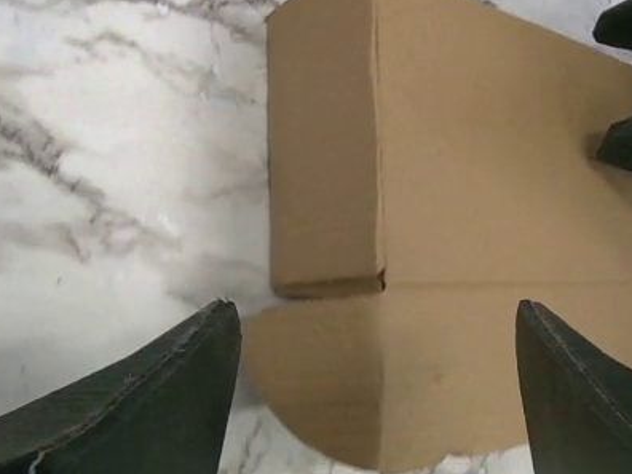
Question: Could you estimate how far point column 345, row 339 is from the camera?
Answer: 7 in

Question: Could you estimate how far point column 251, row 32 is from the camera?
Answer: 9 in

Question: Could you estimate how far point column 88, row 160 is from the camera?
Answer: 8 in

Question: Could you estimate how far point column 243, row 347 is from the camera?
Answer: 8 in

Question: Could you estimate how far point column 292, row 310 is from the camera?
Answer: 8 in

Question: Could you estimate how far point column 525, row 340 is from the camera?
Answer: 5 in

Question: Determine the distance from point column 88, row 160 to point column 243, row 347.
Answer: 3 in

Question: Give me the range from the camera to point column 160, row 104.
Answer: 8 in

